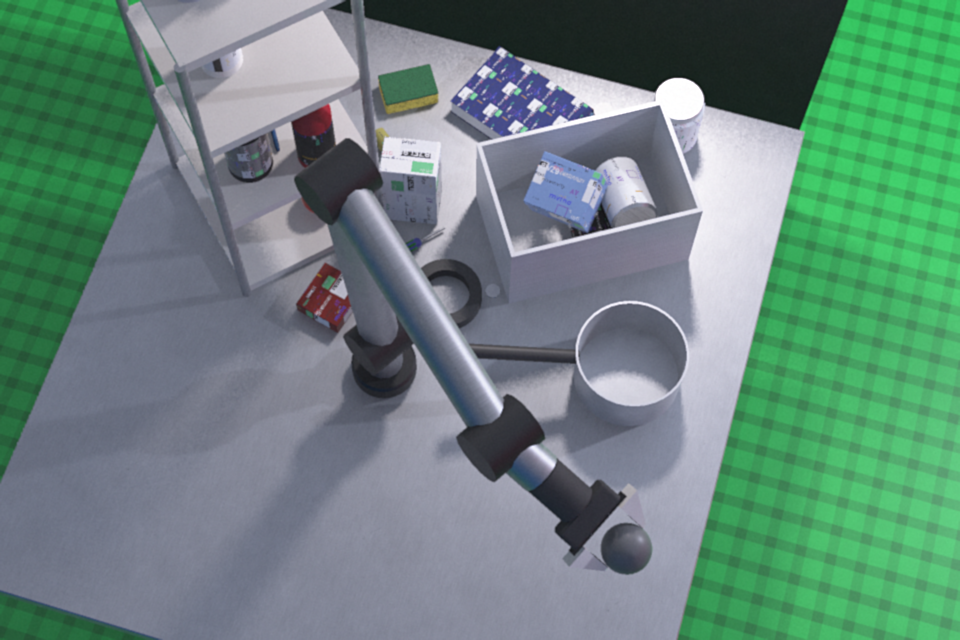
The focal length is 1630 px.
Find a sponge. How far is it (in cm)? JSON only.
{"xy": [408, 88], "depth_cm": 269.2}
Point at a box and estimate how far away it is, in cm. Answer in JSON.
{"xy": [566, 192], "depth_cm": 245.2}
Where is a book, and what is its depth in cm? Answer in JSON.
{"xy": [514, 99], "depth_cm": 268.5}
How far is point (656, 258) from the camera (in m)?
2.571
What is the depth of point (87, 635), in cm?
297.6
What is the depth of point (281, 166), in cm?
240.6
